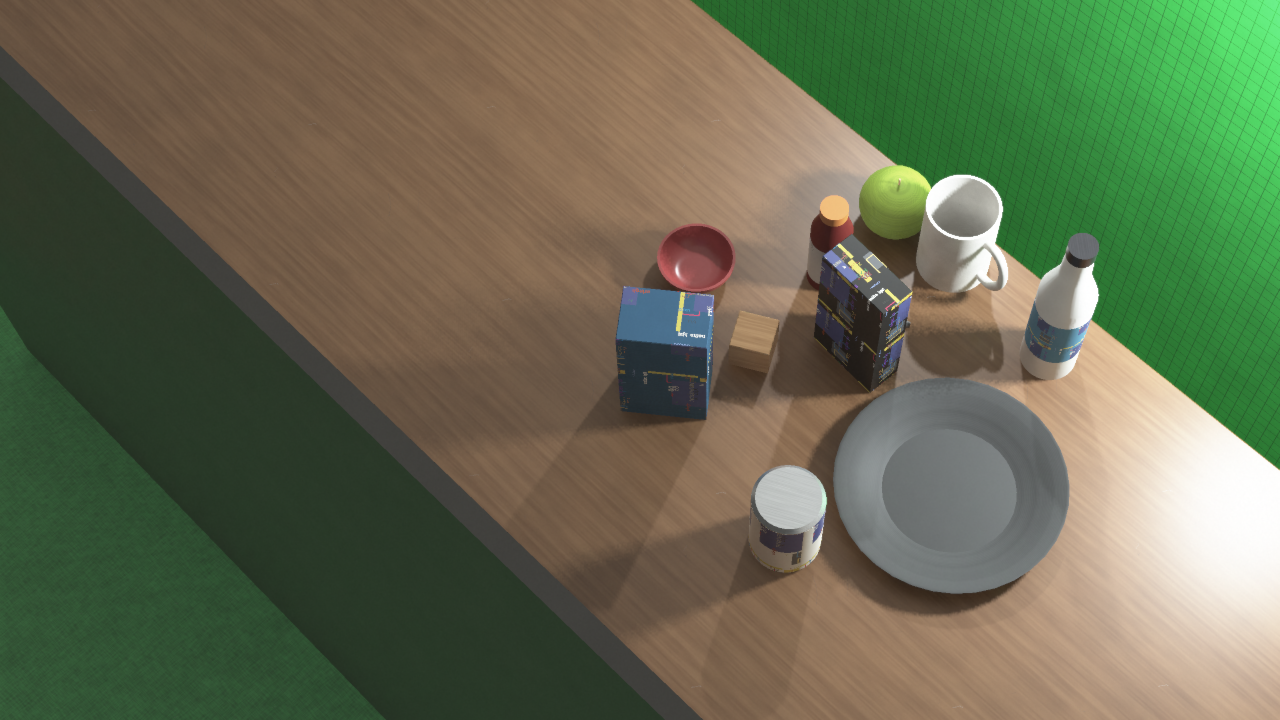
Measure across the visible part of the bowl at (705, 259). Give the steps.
Real span: about 8.5 cm
Endpoints: (657, 253), (734, 263)
Apparent span = sqrt((734 - 657)^2 + (263 - 253)^2) = 78 px
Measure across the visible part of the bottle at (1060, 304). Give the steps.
Real span: about 5.7 cm
Endpoints: (1036, 296), (1091, 315)
Apparent span = sqrt((1091 - 1036)^2 + (315 - 296)^2) = 58 px
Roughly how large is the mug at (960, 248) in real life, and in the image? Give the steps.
Real span: about 12.8 cm
Endpoints: (957, 175), (963, 291)
Apparent span = sqrt((963 - 957)^2 + (291 - 175)^2) = 116 px
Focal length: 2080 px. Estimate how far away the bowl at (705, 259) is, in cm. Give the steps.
Distance = focal length * real span / apparent span = 2080 * 8.5 / 78 = 226.7 cm
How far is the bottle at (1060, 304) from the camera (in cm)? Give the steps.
Distance = focal length * real span / apparent span = 2080 * 5.7 / 58 = 204.4 cm
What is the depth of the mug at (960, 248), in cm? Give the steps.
Distance = focal length * real span / apparent span = 2080 * 12.8 / 116 = 229.5 cm
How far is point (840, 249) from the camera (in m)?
2.088
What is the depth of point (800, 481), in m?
2.047
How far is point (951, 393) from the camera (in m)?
2.190
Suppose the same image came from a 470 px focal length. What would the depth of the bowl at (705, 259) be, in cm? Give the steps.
Distance = focal length * real span / apparent span = 470 * 8.5 / 78 = 51.2 cm
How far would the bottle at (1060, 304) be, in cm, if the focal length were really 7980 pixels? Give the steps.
Distance = focal length * real span / apparent span = 7980 * 5.7 / 58 = 784.2 cm
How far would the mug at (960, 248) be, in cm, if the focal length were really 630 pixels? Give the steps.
Distance = focal length * real span / apparent span = 630 * 12.8 / 116 = 69.5 cm
